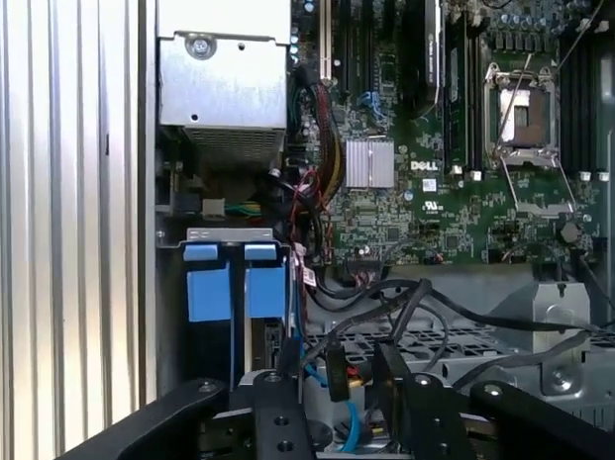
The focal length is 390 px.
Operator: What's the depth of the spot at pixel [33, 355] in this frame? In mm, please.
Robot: 329 mm, roughly.
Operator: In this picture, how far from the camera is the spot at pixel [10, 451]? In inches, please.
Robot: The camera is 12.7 in from the spot at pixel [10, 451].
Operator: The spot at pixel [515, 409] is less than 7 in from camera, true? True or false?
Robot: True.
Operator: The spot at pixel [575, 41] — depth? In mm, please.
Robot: 384 mm.
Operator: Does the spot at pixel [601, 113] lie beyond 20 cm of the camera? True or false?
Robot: True.
